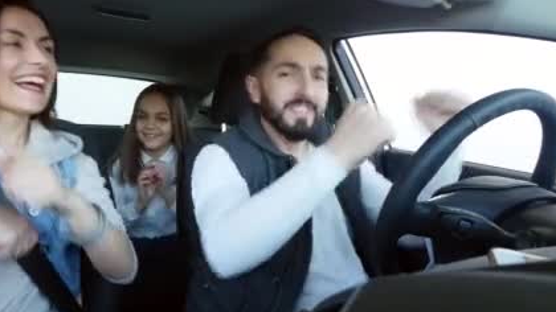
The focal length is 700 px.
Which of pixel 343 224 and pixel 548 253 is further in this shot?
pixel 343 224

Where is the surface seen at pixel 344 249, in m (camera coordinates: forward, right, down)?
(1.66, 0.16, 0.22)

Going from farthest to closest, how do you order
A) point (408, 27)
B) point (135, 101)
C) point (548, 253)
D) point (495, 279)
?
1. point (135, 101)
2. point (408, 27)
3. point (548, 253)
4. point (495, 279)

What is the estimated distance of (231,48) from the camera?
8.78 feet

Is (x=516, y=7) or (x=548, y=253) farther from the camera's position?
(x=516, y=7)

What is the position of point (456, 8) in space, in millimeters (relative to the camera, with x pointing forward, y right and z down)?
(1843, 463, -385)

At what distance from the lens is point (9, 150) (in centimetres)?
139

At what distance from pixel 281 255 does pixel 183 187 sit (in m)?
0.31

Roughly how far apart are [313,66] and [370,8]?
1.65 feet

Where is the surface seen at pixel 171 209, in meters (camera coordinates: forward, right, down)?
(2.56, -0.39, 0.20)

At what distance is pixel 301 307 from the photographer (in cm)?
155

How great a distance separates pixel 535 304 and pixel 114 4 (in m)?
2.12

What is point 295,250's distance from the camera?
5.01 feet

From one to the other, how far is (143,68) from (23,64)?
160 cm

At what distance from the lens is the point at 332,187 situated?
52.1 inches

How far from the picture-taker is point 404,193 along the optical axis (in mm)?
1117

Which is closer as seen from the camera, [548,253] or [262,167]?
[548,253]

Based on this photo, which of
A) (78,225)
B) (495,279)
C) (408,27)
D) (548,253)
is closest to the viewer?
(495,279)

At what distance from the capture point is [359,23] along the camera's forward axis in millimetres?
2334

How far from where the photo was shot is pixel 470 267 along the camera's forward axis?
0.60 metres

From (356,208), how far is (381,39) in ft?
2.87

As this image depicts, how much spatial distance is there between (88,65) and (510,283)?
2.67 meters

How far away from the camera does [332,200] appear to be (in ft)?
5.58
